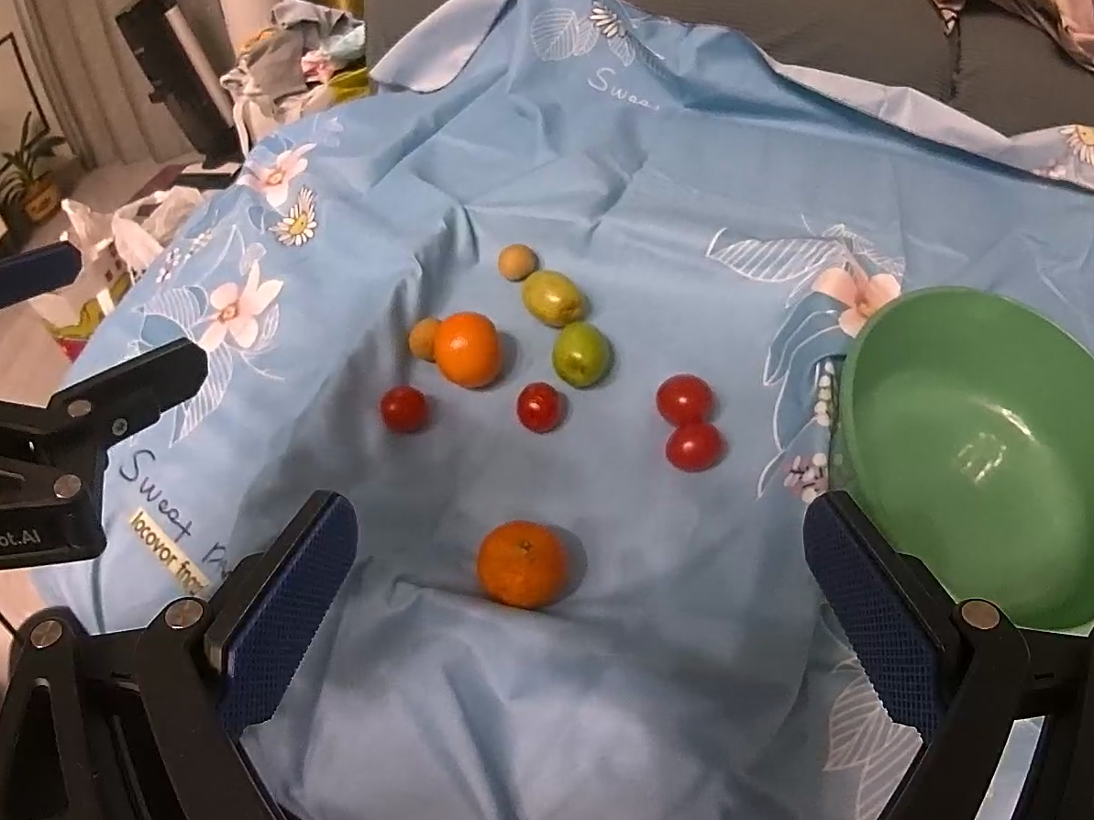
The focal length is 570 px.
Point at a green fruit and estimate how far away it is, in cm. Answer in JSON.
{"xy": [581, 353], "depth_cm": 32.4}
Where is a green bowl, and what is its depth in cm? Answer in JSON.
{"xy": [994, 452], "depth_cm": 27.8}
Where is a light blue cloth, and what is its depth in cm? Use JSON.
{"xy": [678, 730], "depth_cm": 19.5}
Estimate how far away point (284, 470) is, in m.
0.271
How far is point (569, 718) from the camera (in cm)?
20.4
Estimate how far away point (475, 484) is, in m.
0.296
